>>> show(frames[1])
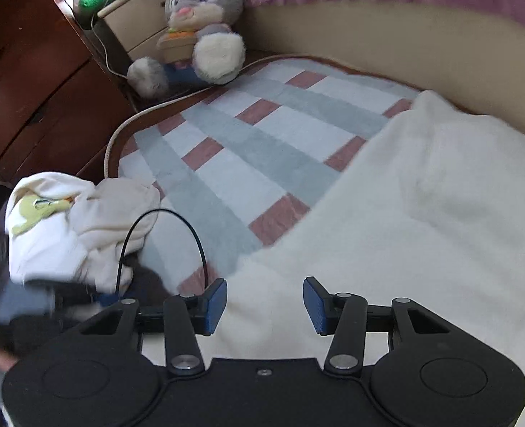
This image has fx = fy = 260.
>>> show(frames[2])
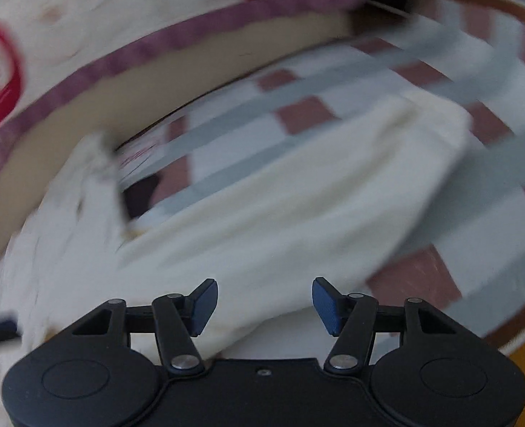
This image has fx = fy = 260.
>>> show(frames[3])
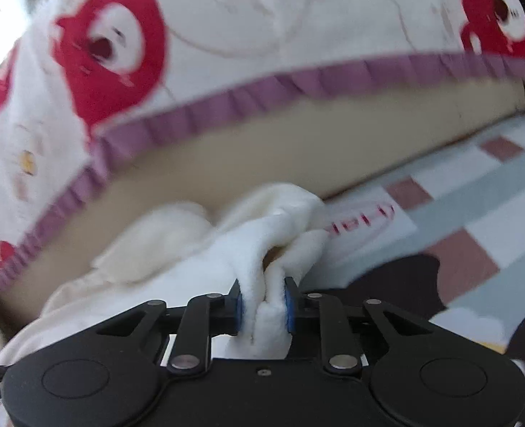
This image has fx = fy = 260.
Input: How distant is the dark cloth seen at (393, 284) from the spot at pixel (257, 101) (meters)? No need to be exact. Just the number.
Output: 0.27
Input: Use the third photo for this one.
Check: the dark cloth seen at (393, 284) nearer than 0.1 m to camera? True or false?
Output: False.
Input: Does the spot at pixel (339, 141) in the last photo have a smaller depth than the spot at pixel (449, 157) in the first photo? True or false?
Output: False.
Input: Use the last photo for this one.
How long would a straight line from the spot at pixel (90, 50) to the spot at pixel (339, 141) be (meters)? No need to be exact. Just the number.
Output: 0.39
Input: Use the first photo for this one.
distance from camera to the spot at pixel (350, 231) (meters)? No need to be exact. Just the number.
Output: 0.26
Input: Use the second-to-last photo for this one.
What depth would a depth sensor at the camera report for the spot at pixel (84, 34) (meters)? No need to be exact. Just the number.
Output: 0.30
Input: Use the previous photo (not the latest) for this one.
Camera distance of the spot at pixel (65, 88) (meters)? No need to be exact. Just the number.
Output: 0.36
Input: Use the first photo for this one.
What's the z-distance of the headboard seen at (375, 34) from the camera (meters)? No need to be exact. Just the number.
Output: 0.36
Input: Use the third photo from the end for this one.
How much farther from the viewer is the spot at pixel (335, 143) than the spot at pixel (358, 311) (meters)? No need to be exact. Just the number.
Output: 0.28
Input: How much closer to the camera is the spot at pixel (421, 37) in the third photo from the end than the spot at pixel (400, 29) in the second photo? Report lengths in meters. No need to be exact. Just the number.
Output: 0.09
